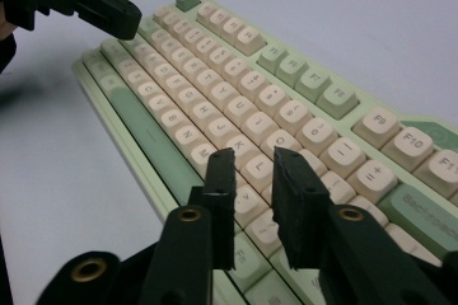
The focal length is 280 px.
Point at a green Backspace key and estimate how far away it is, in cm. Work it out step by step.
Location: (429, 220)
Endpoints: (417, 239), (442, 208)
Span in the image = √((442 − 417)² + (239 − 208)²) = 40 px
Actual span ≈ 1.8 cm
Depth = focal length × actual span / span in the image = 280 × 1.8 / 40 = 12.6 cm
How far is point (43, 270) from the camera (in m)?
0.163
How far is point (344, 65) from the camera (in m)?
0.225
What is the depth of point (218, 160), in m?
0.094
